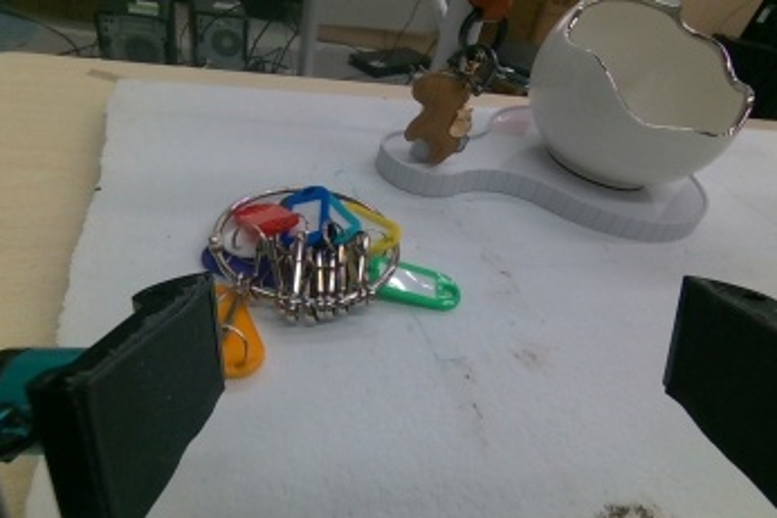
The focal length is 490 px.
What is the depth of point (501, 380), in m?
0.205
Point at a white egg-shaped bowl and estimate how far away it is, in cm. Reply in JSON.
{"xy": [641, 99], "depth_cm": 36.5}
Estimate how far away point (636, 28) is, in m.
0.333
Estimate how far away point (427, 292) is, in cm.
22.8
